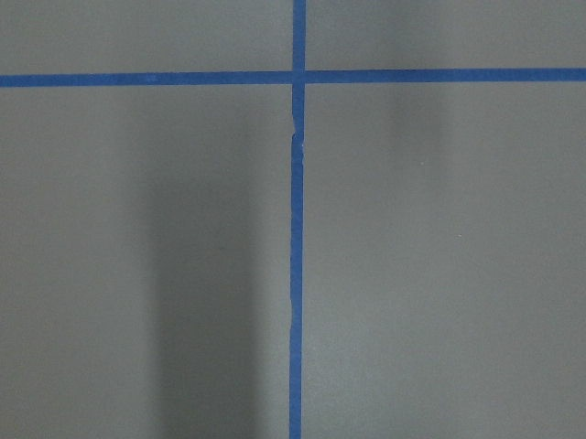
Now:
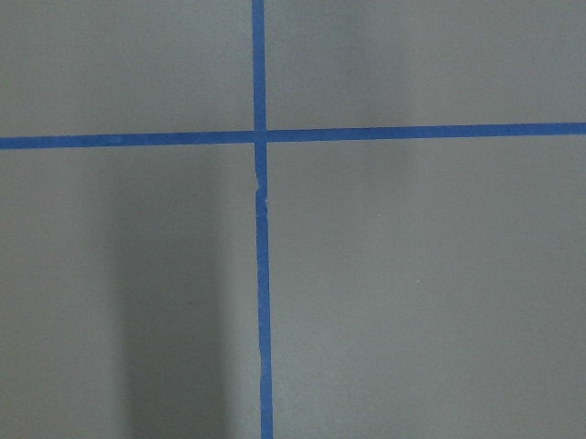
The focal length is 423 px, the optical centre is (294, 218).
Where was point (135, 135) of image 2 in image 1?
[171, 74]
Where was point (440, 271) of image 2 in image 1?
[485, 225]
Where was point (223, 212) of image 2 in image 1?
[258, 156]
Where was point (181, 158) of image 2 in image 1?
[216, 99]
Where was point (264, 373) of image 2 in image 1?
[294, 322]
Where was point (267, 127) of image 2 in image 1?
[306, 67]
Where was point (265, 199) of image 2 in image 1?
[302, 144]
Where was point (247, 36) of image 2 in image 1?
out of view
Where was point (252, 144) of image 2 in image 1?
[289, 86]
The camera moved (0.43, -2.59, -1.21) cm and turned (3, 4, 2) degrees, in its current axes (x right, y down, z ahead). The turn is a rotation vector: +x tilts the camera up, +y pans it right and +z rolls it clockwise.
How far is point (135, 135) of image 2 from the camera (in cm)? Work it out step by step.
Match in image 1: (171, 74)
Lens distortion: small
Without the rotation = (171, 74) rotated by (-3, -4, -2) degrees = (136, 100)
Shift in y = 100 − 135 = -35 px
Pixels from centre = 100 − 218 = -118 px
Depth = (focal length × move down − pixels from centre × move ahead) / shift = (423 × (-2.59) − (-118) × (-1.21)) / (-35) = (-1095.57 − 142.78) / (-35) = -1238.35 / (-35) = 35.4 cm
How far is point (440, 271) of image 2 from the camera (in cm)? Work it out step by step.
Match in image 1: (485, 225)
Lens distortion: small
Without the rotation = (485, 225) rotated by (-3, -4, -2) degrees = (451, 241)
Shift in y = 241 − 271 = -30 px
Pixels from centre = 241 − 218 = 23 px
Depth = (focal length × move down − pixels from centre × move ahead) / shift = (423 × (-2.59) − 23 × (-1.21)) / (-30) = (-1095.57 − (-27.83)) / (-30) = -1067.74 / (-30) = 35.6 cm
